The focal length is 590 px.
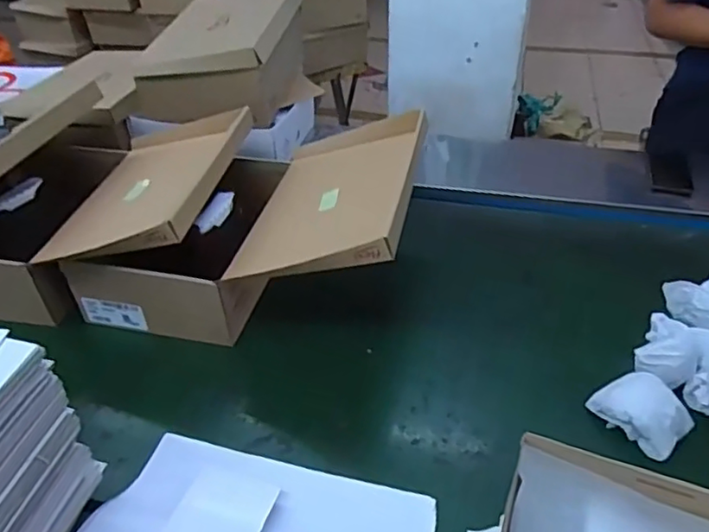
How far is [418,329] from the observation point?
878 mm

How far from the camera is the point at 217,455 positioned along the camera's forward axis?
704mm

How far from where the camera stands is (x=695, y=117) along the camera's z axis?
1365 millimetres

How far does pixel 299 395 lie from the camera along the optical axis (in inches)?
32.51

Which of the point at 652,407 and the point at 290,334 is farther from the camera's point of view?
the point at 290,334

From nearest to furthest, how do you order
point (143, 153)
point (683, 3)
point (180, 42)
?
point (143, 153), point (180, 42), point (683, 3)

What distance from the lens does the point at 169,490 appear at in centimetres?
66.3

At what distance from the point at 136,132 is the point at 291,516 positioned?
2.741ft

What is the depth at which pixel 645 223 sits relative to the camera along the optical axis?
1.110 m

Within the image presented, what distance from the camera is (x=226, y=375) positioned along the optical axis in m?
0.862

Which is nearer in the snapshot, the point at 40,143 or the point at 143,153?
the point at 40,143

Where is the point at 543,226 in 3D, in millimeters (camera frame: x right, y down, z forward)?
(358, -74, 1108)

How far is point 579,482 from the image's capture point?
1.799 feet

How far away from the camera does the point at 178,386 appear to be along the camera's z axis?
2.773 feet

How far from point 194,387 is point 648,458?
607 millimetres

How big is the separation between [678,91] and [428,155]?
887 millimetres

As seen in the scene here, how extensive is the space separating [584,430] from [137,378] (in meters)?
0.619

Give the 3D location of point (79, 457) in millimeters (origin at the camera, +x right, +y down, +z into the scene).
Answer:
(-291, 203, 619)

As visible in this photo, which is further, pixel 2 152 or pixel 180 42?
pixel 180 42

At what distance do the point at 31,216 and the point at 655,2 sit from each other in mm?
1450

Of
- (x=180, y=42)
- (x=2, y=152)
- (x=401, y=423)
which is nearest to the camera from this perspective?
(x=401, y=423)

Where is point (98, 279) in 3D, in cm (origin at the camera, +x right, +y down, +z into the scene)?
(-39.0, 2.0, 88.9)

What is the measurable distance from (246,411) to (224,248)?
0.279 metres
